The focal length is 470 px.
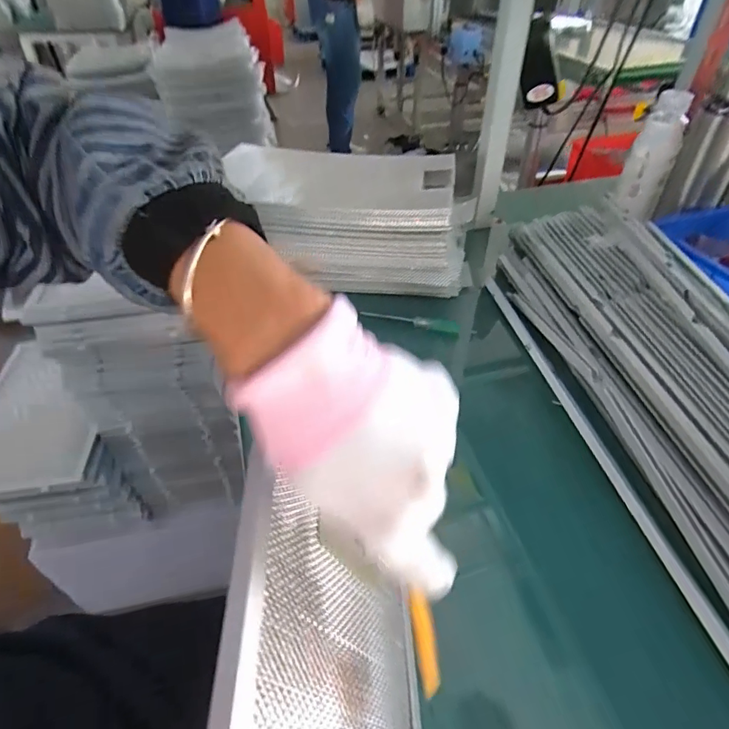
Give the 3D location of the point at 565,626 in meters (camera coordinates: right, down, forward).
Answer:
(0.333, 0.435, 0.783)

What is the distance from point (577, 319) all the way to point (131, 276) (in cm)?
49.9

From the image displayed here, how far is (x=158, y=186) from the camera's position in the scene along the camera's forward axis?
214 millimetres

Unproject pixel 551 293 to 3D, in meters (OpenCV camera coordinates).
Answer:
(0.240, -0.091, 0.607)

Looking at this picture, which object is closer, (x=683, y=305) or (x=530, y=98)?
(x=683, y=305)

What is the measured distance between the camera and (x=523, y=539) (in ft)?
2.803

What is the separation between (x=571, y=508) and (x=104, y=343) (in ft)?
2.580

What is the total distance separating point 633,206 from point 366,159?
0.444 meters

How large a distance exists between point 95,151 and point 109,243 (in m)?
0.039

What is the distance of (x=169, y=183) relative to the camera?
21.5 cm

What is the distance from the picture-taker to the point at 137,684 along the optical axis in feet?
1.294

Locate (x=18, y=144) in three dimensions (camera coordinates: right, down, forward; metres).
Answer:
(-0.168, -0.107, 0.229)

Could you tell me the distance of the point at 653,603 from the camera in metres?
0.734

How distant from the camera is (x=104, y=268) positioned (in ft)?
0.736

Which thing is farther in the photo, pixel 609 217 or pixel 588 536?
pixel 588 536

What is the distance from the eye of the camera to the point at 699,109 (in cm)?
65.0

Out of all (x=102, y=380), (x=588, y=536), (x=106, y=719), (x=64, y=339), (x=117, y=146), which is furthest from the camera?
(x=588, y=536)

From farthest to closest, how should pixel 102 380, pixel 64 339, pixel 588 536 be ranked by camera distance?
1. pixel 588 536
2. pixel 102 380
3. pixel 64 339

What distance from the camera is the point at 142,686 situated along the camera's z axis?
39.4 centimetres

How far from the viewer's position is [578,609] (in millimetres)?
783

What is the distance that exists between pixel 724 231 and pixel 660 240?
0.570ft

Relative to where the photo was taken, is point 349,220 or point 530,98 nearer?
point 349,220

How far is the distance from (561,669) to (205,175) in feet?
2.886
